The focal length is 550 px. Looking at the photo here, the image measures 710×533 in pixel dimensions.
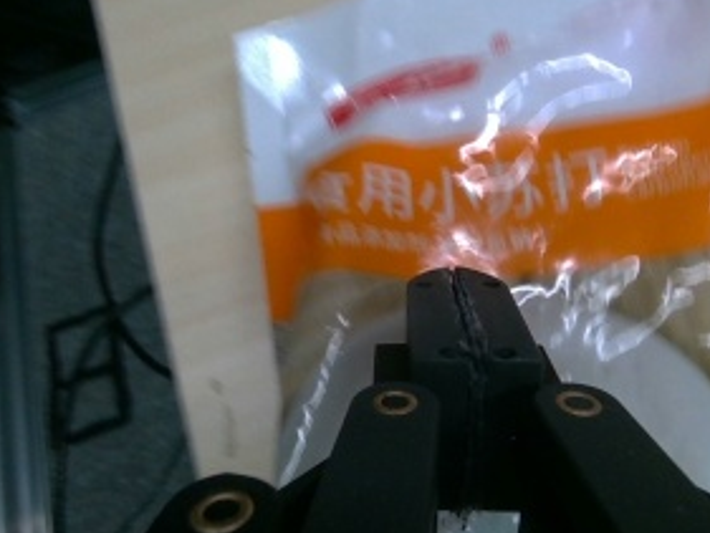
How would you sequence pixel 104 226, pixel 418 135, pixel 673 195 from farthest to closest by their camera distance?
pixel 104 226 > pixel 418 135 > pixel 673 195

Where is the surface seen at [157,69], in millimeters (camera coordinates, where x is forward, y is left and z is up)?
(203, 70, 70)

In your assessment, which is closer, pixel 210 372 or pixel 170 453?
pixel 210 372

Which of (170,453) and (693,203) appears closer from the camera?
(693,203)

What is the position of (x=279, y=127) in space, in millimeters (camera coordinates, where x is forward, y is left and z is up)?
(165, 22, 41)

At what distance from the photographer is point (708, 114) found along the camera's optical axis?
0.142 metres

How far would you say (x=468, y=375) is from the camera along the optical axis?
7.8 centimetres

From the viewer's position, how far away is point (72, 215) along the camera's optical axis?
4.017ft

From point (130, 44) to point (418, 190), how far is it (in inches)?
5.57

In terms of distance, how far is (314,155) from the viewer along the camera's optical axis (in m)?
0.156

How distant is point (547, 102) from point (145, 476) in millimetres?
1012

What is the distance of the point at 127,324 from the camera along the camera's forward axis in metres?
1.097

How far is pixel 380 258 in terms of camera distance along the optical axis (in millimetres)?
124

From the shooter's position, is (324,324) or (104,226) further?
(104,226)

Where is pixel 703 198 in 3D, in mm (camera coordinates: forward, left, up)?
(124, -83, 16)

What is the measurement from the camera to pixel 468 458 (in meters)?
0.079

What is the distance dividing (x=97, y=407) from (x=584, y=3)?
109.0 centimetres

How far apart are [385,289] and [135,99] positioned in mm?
129

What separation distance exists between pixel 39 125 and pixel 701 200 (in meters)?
1.510

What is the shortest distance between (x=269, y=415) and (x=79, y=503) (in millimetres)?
1025

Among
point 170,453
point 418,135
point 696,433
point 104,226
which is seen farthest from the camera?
point 104,226

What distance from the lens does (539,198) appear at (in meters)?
0.132

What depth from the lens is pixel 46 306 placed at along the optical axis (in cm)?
114.7
